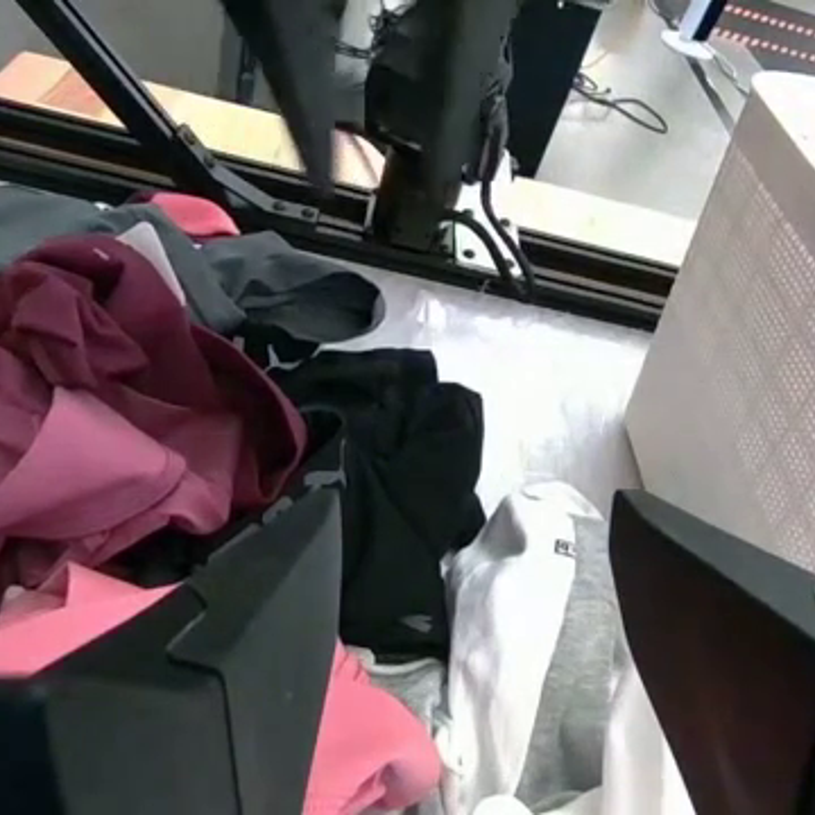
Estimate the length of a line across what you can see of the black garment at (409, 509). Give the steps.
Actual size ≈ 16.4 cm
Opposite edges: (367, 352), (448, 654)
Apparent size = √((448 − 367)² + (654 − 352)²) = 313 px
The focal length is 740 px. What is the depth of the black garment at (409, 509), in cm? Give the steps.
Distance = focal length × actual size ÷ apparent size = 740 × 16.4 ÷ 313 = 38.8 cm
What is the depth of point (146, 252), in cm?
28.1
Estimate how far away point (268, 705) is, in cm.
7.1
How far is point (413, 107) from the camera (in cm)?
44.3
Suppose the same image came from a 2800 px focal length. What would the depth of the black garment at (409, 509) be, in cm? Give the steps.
Distance = focal length × actual size ÷ apparent size = 2800 × 16.4 ÷ 313 = 146.7 cm
